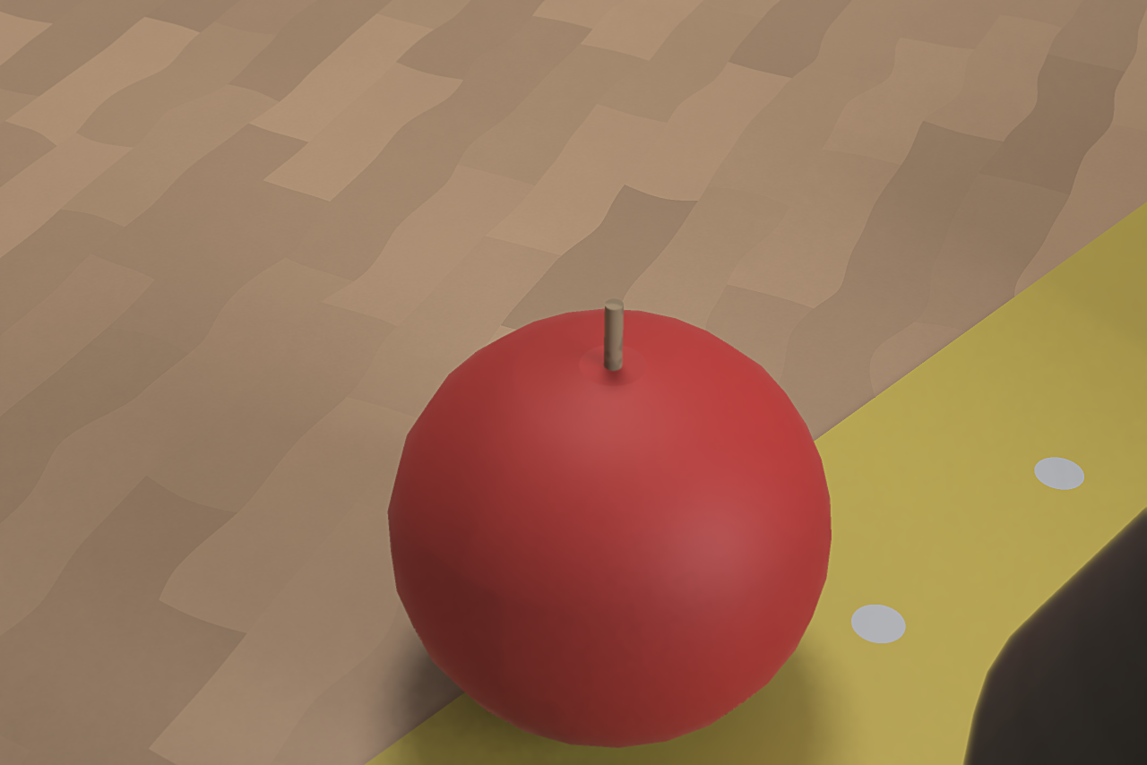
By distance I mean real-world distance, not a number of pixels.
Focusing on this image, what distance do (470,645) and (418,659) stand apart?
0.042 meters

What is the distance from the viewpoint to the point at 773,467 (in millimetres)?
249

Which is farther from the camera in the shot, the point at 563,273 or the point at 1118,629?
the point at 563,273

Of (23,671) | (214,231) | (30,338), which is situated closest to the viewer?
(23,671)

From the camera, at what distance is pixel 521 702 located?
0.251 m

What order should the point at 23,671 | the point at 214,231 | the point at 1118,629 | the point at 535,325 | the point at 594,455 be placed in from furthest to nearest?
the point at 214,231 → the point at 23,671 → the point at 535,325 → the point at 594,455 → the point at 1118,629

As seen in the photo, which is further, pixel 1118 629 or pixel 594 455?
pixel 594 455

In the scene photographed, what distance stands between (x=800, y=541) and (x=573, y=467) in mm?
34

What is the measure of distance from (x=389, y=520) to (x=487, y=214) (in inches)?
5.33

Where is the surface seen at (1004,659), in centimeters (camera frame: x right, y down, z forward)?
(3.3, 2.1, 14.1)

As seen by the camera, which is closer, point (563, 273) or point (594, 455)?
point (594, 455)

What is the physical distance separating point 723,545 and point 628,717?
0.028m

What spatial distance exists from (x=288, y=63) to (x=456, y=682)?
0.220 m

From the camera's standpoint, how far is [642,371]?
250mm

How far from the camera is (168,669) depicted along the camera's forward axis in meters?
0.287

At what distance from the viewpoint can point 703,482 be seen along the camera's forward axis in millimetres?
241

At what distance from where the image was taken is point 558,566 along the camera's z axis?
0.239 metres

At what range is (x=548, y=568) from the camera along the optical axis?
0.239 m

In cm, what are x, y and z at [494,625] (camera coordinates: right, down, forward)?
(-1.0, 3.2, 24.4)

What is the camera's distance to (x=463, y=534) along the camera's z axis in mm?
245

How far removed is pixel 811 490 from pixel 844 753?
45 millimetres

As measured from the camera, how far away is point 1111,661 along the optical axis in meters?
0.124

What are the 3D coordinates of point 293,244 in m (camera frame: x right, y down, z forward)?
(-0.057, -0.028, 0.379)
